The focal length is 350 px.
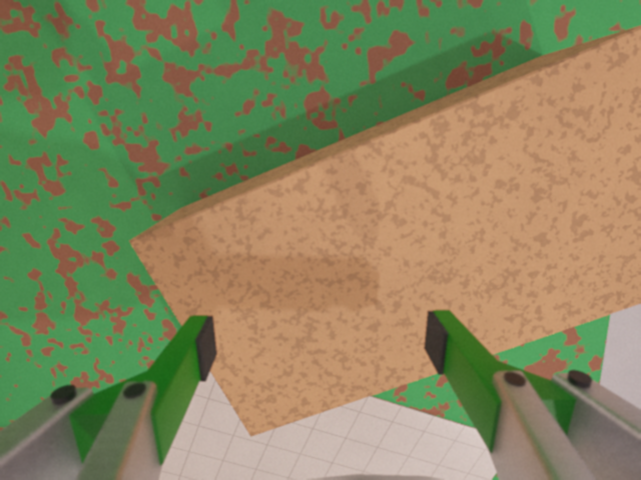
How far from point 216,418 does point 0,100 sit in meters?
0.220

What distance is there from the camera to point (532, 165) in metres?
0.130

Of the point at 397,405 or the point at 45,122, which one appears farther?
the point at 397,405

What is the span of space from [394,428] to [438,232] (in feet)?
0.563

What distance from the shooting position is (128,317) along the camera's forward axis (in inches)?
8.32

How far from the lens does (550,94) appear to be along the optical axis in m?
0.122

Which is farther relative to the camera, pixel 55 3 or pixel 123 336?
pixel 123 336

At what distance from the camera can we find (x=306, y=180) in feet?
0.424

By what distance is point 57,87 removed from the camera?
0.170 metres

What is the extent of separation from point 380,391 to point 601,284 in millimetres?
106

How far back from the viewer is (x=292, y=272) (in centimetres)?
14.1

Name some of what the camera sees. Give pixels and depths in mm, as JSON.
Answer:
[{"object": "box", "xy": [419, 236], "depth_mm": 137}]

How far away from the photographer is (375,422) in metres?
0.240

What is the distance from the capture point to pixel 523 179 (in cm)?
13.1

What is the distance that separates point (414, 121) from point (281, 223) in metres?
0.062

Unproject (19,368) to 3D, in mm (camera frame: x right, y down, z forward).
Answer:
(-192, 82, 221)

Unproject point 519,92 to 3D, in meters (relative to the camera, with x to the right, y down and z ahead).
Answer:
(0.070, -0.052, 0.121)
